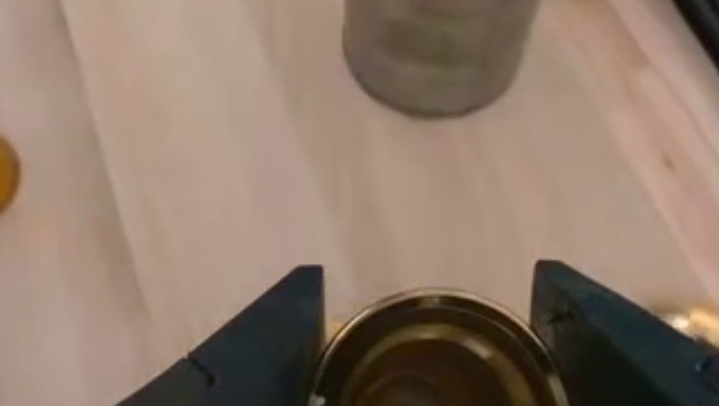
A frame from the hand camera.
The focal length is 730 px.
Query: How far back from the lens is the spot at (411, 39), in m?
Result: 0.250 m
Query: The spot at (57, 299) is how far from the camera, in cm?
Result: 42.2 cm
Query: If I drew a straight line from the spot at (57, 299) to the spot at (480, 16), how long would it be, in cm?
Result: 30.8 cm
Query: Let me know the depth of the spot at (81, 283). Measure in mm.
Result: 425 mm
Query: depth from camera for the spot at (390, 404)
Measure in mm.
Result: 97 mm
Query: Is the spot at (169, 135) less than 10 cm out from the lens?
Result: no
